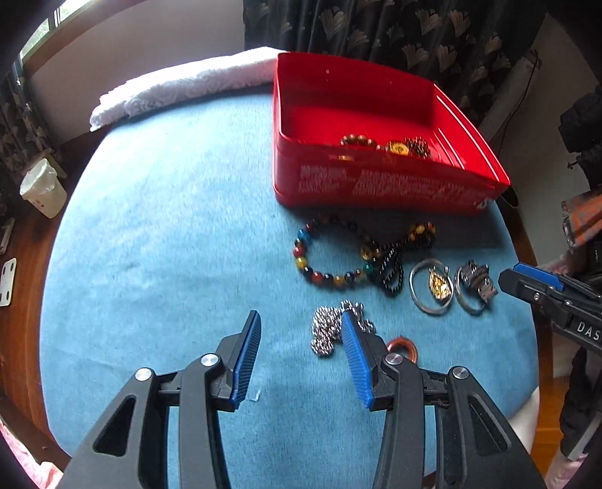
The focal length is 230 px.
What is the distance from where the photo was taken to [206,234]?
0.560 ft

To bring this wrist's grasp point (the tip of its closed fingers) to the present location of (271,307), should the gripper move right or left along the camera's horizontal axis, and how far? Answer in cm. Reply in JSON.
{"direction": "left", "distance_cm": 2.0}

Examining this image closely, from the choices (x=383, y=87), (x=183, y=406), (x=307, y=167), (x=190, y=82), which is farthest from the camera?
(x=383, y=87)

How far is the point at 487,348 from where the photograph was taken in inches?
6.01

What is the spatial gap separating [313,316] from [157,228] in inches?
5.76

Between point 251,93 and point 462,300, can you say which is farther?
point 251,93

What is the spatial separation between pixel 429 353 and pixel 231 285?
0.523 ft

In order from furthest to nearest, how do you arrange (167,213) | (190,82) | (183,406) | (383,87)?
(383,87) > (190,82) > (167,213) > (183,406)

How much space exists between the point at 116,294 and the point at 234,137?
0.196 metres

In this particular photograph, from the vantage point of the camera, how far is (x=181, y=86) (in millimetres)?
229

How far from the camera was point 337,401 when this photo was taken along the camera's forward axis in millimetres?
130

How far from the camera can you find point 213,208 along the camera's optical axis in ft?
0.595

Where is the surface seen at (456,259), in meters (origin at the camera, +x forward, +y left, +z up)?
(0.189, -0.153, -0.004)

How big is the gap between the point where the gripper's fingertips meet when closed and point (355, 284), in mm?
57

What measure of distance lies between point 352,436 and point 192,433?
0.422 feet

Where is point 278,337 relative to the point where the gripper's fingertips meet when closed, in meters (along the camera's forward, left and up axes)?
(0.016, 0.014, -0.019)

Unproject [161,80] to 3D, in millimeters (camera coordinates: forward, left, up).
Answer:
(221, 209, 262)

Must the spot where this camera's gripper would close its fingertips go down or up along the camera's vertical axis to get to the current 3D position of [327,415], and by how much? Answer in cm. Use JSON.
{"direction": "down", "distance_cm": 7.1}

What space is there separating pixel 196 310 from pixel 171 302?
0.068ft

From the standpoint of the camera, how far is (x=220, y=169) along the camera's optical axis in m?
0.200

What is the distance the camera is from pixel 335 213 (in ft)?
0.631

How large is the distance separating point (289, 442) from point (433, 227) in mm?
196

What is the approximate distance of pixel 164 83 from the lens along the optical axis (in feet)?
0.717

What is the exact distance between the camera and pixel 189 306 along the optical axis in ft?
0.482

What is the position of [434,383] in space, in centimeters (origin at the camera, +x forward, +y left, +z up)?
(6.0, -4.5, -4.4)

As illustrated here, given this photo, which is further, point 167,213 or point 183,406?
point 167,213

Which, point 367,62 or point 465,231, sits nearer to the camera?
point 465,231
